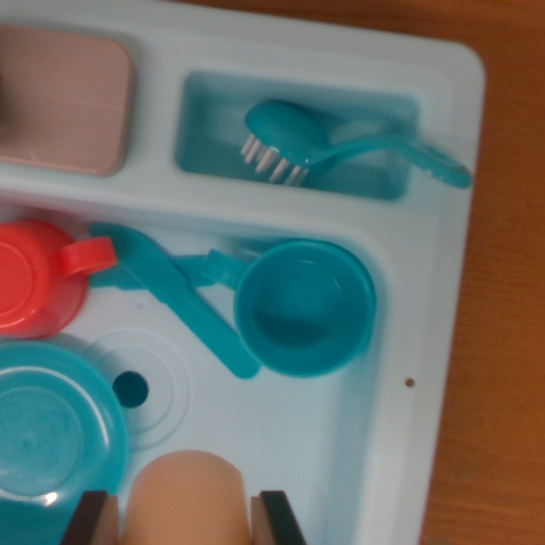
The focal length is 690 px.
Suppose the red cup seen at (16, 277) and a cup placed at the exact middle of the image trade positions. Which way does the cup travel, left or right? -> Left.
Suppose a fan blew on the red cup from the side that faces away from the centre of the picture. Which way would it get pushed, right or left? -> Right.
